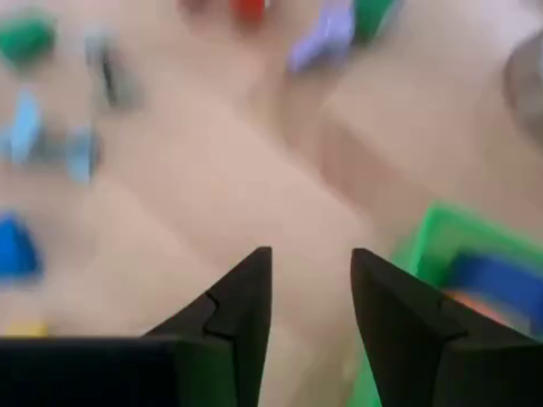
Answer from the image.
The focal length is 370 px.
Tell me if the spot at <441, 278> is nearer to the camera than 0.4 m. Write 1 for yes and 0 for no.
1

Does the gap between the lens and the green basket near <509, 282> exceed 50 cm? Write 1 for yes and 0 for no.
0

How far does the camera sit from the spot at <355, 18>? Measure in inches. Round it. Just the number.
10

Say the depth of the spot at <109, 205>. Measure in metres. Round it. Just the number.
0.24

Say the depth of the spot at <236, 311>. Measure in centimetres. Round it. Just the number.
7

